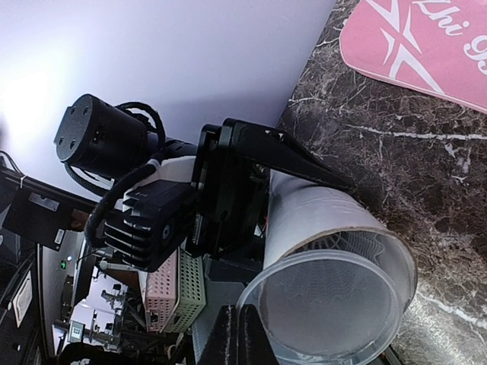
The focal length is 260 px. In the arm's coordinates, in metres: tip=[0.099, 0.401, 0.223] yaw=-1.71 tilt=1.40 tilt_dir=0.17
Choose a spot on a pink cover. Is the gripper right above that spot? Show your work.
Pink cover: pixel (424, 46)
Where the gripper would land: (301, 321)
Offset right in the image ≈ 0.169 m
Offset up in the image ≈ 0.291 m
Image right, in the arm's axes = (cos(yaw), sin(yaw)) = (cos(-1.71), sin(-1.71)) = (-0.139, -0.990)
Image up, in the arm's axes = (-sin(yaw), cos(yaw)) = (0.990, -0.139)
Move = offset right × image right + offset up × image up = 0.169 × (-0.139, -0.990) + 0.291 × (0.990, -0.139) = (0.265, -0.208) m
Goal = tip + move = (0.099, 0.401) + (0.265, -0.208) = (0.364, 0.193) m
Length of the move = √(0.265² + (-0.208)²) = 0.337 m
Lined up (within 0.02 m)? 0.337 ≥ 0.02, so no
